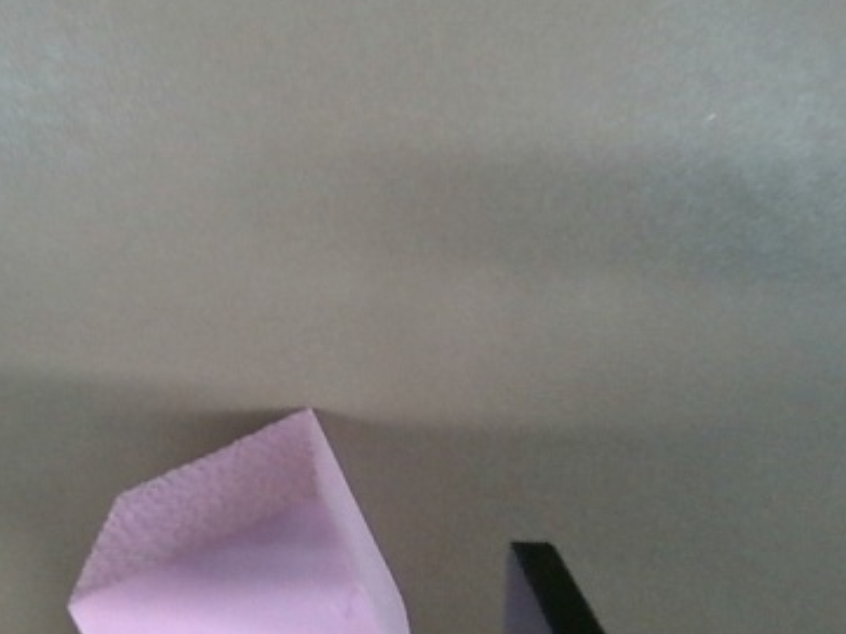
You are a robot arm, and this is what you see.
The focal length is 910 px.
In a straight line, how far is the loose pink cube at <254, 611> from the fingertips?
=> Distance is 3.2 centimeters.
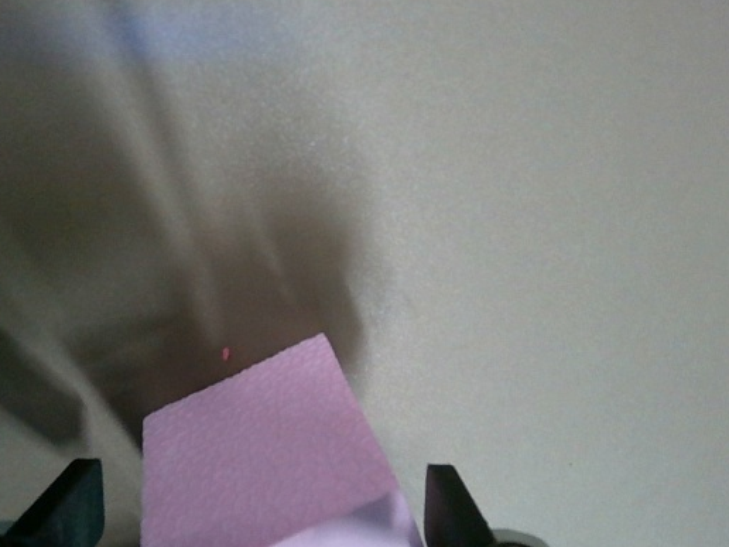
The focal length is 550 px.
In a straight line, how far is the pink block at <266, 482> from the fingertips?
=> Distance is 4.6 centimeters.
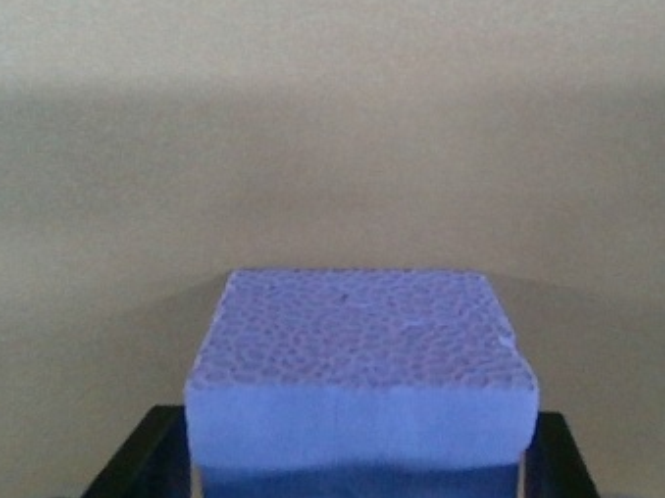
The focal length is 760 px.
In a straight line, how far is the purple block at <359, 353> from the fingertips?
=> Distance is 4.5 centimeters.
